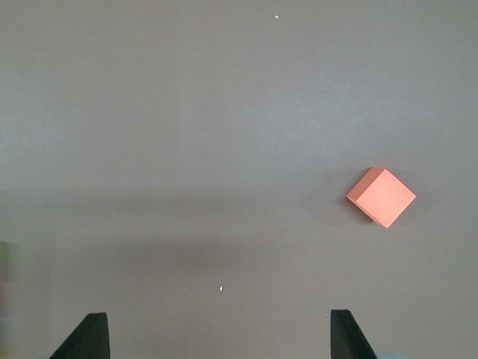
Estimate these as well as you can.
1. How far into the scene is the orange cube, counting from the camera?
52.8 cm
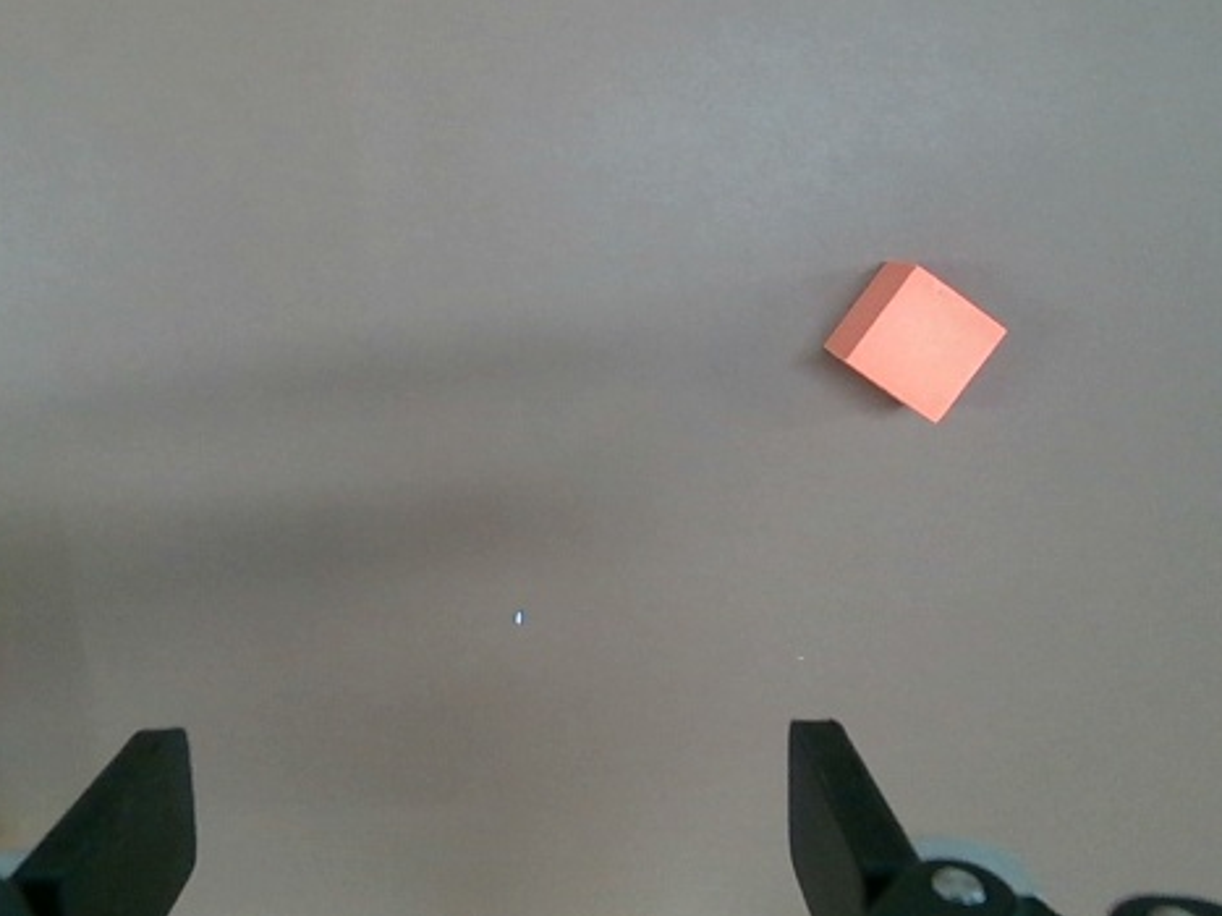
2. How far into the scene is the orange cube, counting from the camera?
53.0 cm
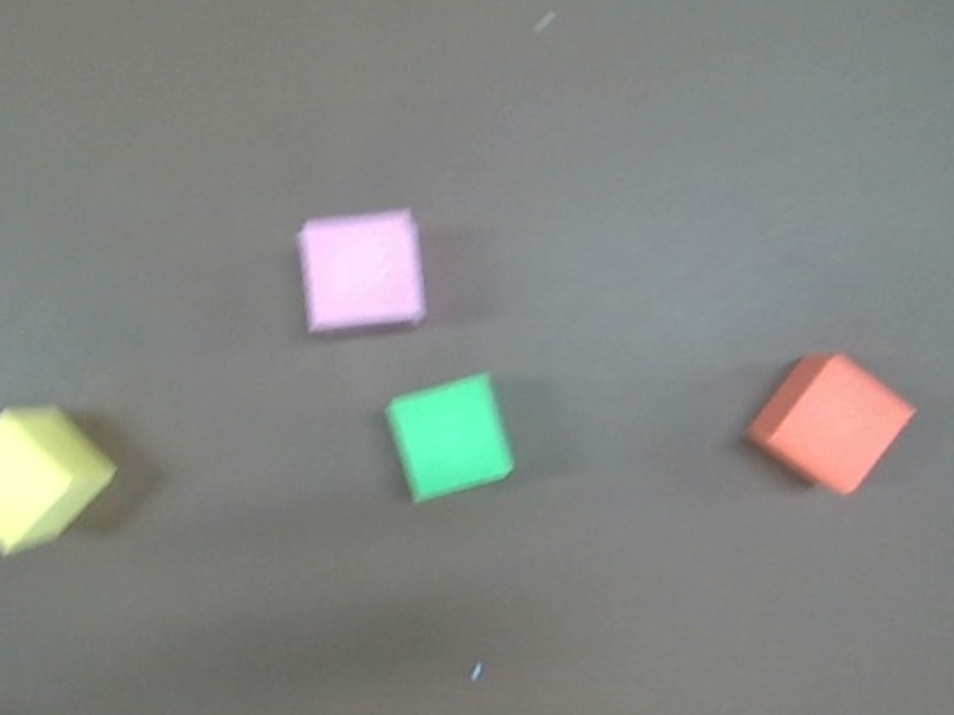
3. How far into the scene is the orange cube, counting from the camera?
51.9 cm
